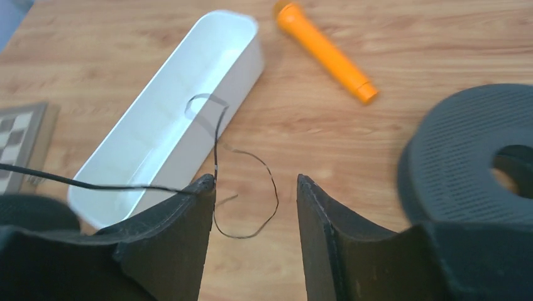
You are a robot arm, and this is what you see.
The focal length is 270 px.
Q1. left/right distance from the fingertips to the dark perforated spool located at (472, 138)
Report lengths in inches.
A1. Right by 8.6 in

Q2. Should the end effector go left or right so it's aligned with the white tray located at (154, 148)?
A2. Left

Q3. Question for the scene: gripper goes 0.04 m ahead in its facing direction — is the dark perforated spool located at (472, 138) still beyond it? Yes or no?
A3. Yes

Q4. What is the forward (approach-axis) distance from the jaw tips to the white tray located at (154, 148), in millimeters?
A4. 187 mm

